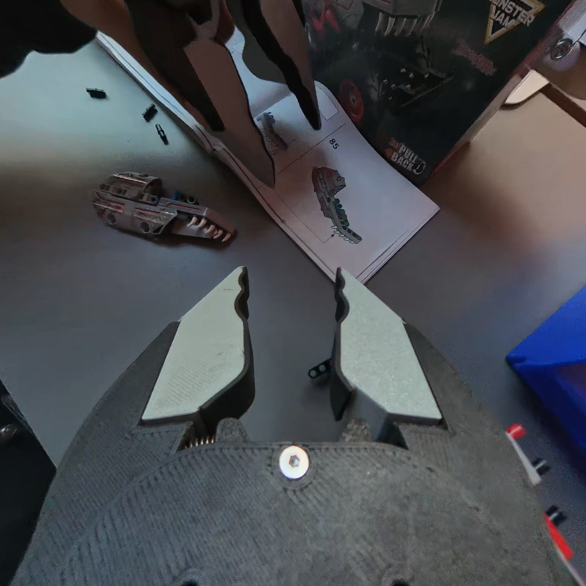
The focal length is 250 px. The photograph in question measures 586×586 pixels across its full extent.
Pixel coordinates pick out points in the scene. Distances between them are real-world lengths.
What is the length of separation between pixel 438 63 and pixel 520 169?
16.7cm

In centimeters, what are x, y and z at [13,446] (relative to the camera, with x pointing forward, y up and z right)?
(19.0, -11.9, -21.7)

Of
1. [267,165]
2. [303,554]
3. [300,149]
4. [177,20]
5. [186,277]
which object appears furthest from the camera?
[300,149]

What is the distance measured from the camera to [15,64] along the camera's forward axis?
17.7cm

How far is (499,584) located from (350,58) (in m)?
0.290

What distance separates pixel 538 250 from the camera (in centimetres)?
23.3

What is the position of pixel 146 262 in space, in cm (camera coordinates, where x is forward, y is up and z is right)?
(21.2, 2.6, -12.7)

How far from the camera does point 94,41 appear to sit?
0.864ft

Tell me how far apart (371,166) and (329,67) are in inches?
3.64

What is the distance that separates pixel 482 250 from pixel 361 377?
23.2 centimetres

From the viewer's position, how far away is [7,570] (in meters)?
0.182

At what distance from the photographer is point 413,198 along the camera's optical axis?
0.785 ft

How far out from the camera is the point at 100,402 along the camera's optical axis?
2.53 inches

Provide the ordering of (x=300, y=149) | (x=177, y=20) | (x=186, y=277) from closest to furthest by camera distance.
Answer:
(x=177, y=20) → (x=186, y=277) → (x=300, y=149)

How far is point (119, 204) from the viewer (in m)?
0.205

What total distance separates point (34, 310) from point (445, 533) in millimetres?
284

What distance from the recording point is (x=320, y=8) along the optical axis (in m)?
0.193

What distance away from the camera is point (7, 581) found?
181mm

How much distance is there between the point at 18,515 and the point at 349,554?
0.961 feet

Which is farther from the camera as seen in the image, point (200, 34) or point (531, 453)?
point (531, 453)

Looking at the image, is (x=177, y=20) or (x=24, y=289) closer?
(x=177, y=20)

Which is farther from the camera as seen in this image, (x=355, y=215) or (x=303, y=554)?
(x=355, y=215)

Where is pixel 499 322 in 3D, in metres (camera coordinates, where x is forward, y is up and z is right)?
(0.216, -0.026, 0.181)
